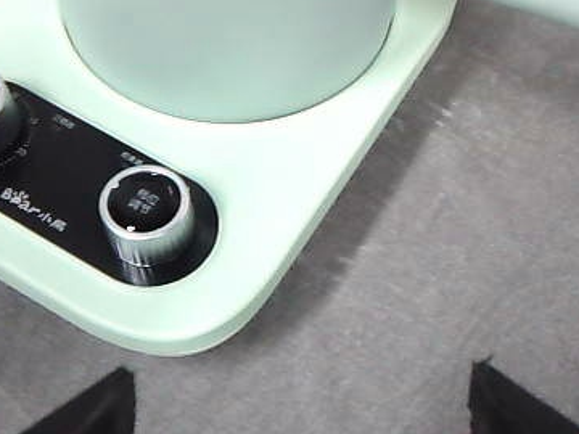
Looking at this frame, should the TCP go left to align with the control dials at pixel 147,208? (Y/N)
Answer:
Y.
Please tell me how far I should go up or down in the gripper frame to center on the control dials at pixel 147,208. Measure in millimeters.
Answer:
Move the gripper 20 millimetres down.
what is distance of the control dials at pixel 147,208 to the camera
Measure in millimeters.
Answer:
That's 263 millimetres.
